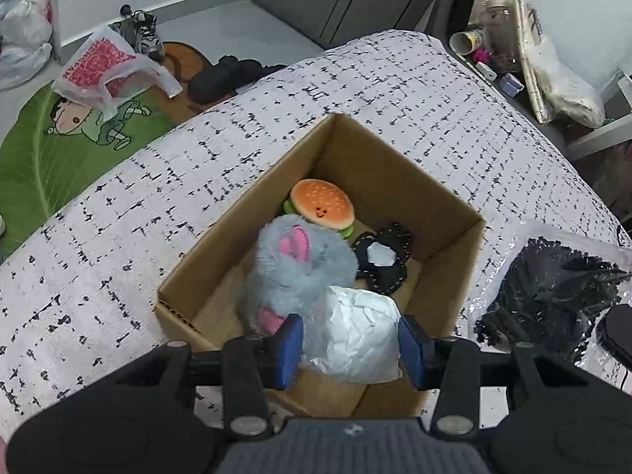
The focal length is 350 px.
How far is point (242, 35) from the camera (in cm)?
114.2
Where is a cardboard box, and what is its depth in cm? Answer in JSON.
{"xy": [455, 292], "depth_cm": 23.5}
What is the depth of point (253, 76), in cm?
99.0
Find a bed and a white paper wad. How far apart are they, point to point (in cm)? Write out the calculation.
Bed: at (120, 217), depth ≈ 23.7 cm
White paper wad: at (354, 337), depth ≈ 13.3 cm
Difference across the image ≈ 19.4 cm
Depth difference = 23.7 - 13.3 = 10.4 cm
Distance = sqrt(difference across the image^2 + depth difference^2) = sqrt(19.4^2 + 10.4^2) = 22.0 cm
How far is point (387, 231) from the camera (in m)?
0.316
